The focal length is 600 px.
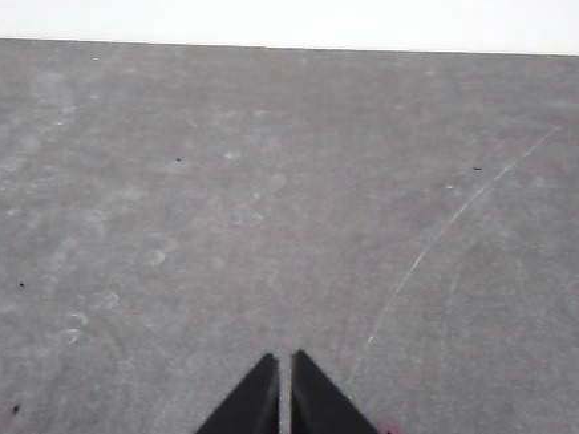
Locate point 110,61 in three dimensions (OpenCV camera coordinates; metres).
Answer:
(-0.190, -0.165, 0.640)

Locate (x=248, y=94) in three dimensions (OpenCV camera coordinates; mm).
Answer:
(-39, -117, 574)

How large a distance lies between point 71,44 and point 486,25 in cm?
47.2

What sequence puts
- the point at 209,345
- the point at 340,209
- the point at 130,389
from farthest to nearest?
the point at 340,209 → the point at 209,345 → the point at 130,389

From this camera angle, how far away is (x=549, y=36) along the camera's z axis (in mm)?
696

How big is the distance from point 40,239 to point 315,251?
16.6 centimetres

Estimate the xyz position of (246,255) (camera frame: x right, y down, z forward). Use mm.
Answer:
(-26, 23, 355)

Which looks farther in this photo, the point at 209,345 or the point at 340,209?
the point at 340,209

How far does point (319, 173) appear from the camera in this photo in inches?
17.60

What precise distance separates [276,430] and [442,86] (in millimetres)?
548

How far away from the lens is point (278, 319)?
1.013 feet

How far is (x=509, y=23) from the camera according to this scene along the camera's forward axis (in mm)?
688

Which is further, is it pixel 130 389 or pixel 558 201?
pixel 558 201

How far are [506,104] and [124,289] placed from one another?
41.4 cm

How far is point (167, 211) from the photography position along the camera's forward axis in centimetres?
39.4

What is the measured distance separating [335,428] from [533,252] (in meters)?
0.312

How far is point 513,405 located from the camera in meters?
0.266

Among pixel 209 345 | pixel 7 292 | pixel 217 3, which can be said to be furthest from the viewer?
pixel 217 3

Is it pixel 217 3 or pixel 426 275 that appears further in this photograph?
pixel 217 3

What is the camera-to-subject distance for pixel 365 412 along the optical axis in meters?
0.260

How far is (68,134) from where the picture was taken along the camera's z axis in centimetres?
48.5

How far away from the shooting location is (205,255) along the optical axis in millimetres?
353

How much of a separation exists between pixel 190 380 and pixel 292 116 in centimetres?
31.6
